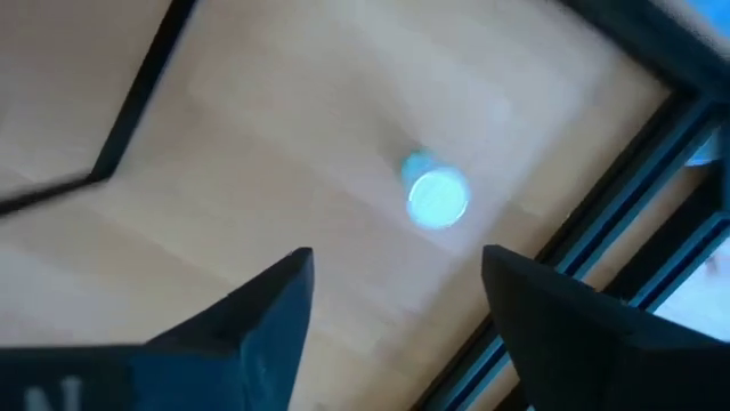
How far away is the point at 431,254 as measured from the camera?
0.762 feet

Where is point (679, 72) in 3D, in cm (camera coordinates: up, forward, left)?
(6.8, 18.9, -16.6)

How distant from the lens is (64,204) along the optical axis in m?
0.222

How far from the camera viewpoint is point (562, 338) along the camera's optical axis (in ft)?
0.222

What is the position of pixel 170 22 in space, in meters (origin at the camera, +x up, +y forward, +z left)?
(0.097, 0.194, 0.104)

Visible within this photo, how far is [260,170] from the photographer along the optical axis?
0.217 m

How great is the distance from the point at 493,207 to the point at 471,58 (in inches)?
3.45

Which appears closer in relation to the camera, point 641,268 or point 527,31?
point 527,31

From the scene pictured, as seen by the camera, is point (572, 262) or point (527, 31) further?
point (572, 262)

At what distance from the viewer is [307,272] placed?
0.322 ft

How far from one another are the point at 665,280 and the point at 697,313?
2.22 inches

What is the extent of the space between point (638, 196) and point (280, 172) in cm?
20.5

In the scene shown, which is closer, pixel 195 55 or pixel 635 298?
pixel 195 55

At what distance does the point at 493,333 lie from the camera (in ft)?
0.767

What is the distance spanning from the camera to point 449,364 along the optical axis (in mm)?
253

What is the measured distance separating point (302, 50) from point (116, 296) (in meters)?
0.200

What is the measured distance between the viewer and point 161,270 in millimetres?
235

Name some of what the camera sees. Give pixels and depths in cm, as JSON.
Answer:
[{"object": "white-capped bottle", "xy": [437, 198], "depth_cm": 15.6}, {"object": "black frame rail", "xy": [593, 239], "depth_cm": 21.3}]
